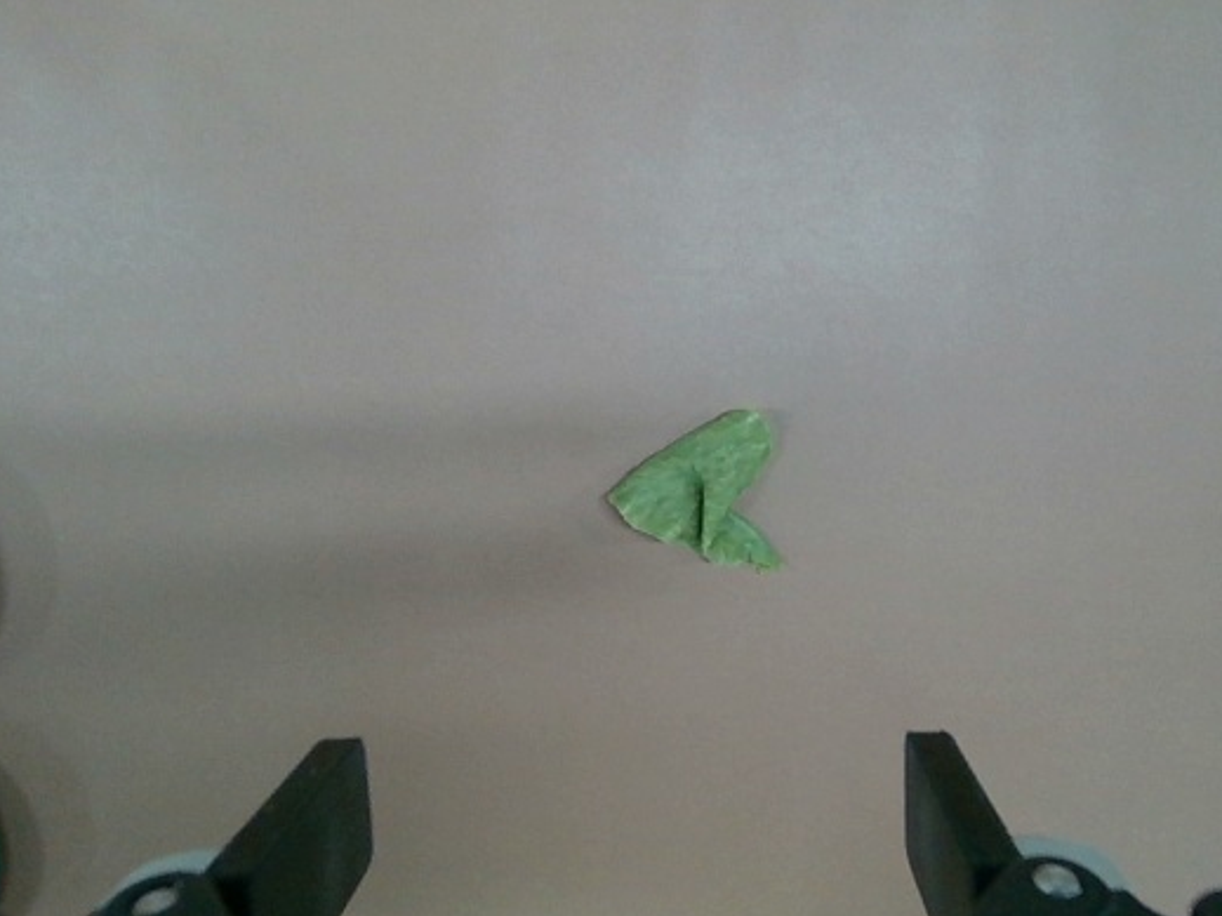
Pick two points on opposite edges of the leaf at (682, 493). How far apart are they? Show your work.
True size ≈ 9.2 cm
Endpoints: (608, 497), (744, 490)
Size in the image = sqrt((744 - 608)^2 + (497 - 490)^2) = 136 px
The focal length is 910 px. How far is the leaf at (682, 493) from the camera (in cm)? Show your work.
Distance from the camera = focal length * true size / size in the image = 910 * 9.2 / 136 = 61.6 cm
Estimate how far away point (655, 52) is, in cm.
59.1
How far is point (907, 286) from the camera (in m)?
0.62
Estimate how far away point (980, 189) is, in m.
0.61
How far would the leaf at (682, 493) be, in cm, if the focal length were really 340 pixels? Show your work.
Distance from the camera = focal length * true size / size in the image = 340 * 9.2 / 136 = 23.0 cm
